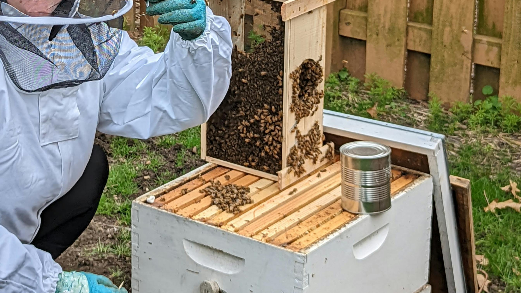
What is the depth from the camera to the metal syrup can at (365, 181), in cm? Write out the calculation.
Opposite edges: (365, 141), (365, 213)
True span across the line of sight ≈ 21.2 cm
Apparent span = 213 − 141 = 72 px
Focal length ≈ 920 px
Depth = focal length × true span / apparent span = 920 × 21.2 / 72 = 270.9 cm
